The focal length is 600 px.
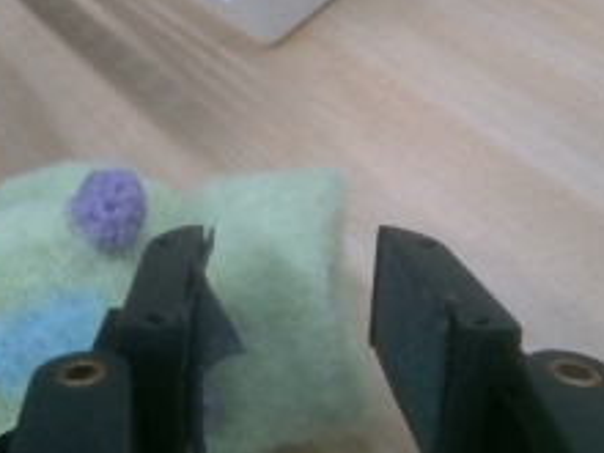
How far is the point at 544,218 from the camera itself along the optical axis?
0.478 ft

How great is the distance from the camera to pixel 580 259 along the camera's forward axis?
13.9 centimetres

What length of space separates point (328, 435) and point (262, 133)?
9.0cm

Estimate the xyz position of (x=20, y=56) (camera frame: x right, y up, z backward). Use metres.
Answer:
(-0.110, 0.067, -0.223)

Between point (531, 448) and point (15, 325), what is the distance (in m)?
0.071

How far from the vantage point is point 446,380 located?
7.3cm

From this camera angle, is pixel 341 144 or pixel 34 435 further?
pixel 341 144

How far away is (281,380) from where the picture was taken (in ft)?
0.320

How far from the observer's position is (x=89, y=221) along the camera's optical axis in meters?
0.090

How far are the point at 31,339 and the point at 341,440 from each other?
69 millimetres

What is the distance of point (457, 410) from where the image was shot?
0.242 feet

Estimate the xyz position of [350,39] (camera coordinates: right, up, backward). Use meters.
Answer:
(0.014, 0.058, -0.188)

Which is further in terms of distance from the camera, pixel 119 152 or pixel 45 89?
pixel 45 89

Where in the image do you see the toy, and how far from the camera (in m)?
(273, 234), 0.096 m

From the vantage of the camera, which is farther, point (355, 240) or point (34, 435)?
point (355, 240)

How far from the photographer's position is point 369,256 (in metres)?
0.150

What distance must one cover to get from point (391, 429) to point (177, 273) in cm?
6.9

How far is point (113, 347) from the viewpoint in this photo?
0.069 metres
